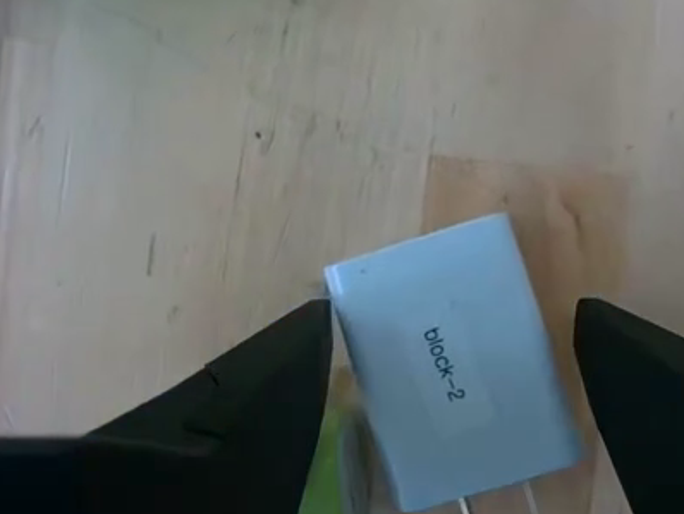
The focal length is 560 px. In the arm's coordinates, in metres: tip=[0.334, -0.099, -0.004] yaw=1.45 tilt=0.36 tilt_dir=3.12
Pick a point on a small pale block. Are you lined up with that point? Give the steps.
Small pale block: at (458, 358)
Where the gripper would land: (458, 318)
Gap right in the image: about 0.000 m
Gap up in the image: about -0.005 m
Image right, in the arm's axes = (cos(yaw), sin(yaw)) = (cos(1.45), sin(1.45)) = (0.121, 0.993)
Image up, in the arm's axes = (-sin(yaw), cos(yaw)) = (-0.993, 0.121)
Move = gap right * image right + gap up * image up = 0.000 * (0.121, 0.993) + (-0.005) * (-0.993, 0.121) = (0.005, -0.001) m
Goal = tip + move = (0.334, -0.099) + (0.005, -0.001) = (0.339, -0.100) m
Length of the move = sqrt(0.005^2 + (-0.001)^2) = 0.005 m
Lined up (within 0.02 m)? 0.005 < 0.02, so yes
